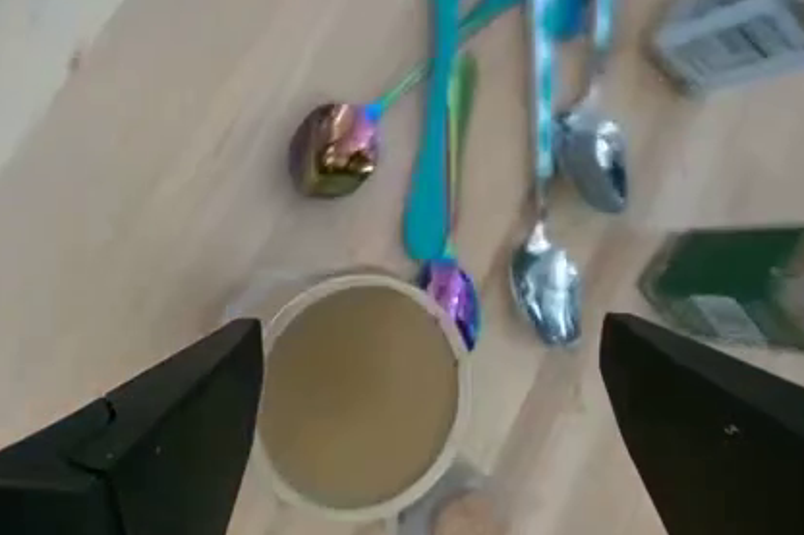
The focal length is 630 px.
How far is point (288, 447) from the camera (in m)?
0.136
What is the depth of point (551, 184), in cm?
29.7
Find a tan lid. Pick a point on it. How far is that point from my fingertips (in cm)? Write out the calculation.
Where the fingertips would meet: at (428, 335), depth ≈ 11.0 cm
Tan lid: at (362, 393), depth ≈ 14.2 cm
Forward = object depth - fingertip depth = 14.2 - 11.0 = 3.2 cm
Right of the fingertips ≈ -1.2 cm
Down from the fingertips ≈ 1.9 cm
Total distance = √(forward² + right² + down²) = √(3.2² + (-1.2)² + 1.9²) = 3.9 cm
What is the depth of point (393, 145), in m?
0.273
